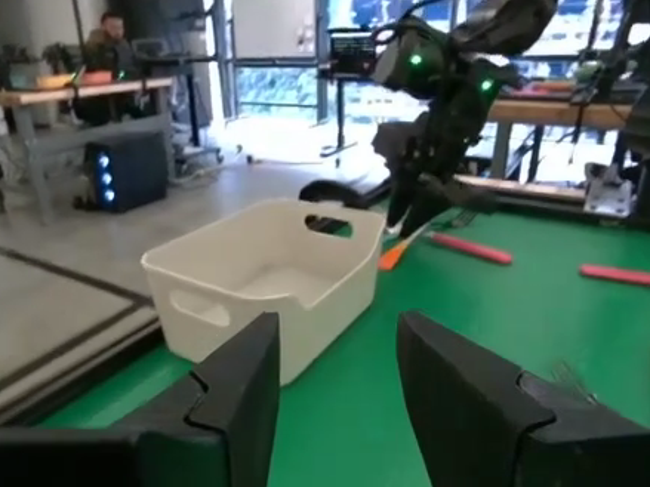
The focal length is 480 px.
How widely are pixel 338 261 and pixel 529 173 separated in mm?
2834

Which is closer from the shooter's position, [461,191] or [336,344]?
[336,344]

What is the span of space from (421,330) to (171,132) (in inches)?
159.63

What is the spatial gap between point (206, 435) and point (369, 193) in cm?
69.7

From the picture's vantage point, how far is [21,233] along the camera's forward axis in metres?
3.06

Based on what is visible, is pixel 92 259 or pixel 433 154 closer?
pixel 433 154

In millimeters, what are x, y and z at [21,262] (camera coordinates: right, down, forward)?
(-1731, 109, 2607)

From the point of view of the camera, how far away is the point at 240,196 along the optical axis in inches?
146.54

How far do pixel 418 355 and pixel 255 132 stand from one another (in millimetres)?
5525

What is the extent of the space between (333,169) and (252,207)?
12.982 ft

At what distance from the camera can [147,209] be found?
11.344ft

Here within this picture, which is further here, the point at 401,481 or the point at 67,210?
the point at 67,210

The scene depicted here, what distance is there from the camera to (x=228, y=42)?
5.21m

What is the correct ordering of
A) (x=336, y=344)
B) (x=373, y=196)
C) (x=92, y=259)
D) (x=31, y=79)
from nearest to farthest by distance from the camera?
(x=336, y=344) → (x=373, y=196) → (x=92, y=259) → (x=31, y=79)

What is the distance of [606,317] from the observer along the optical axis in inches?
17.39

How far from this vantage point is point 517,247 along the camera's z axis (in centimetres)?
58.9

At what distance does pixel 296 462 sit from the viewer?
0.29 m

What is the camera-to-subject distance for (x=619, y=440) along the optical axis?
0.148 ft

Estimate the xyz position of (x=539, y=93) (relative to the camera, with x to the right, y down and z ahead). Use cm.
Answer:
(85.7, -60.0, 198.4)

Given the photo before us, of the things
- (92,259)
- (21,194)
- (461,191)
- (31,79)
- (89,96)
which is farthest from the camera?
(21,194)

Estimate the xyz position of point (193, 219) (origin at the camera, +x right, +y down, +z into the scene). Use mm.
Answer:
(-904, -162, 3230)

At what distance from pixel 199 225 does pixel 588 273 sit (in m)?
2.85

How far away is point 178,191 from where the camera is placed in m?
3.89
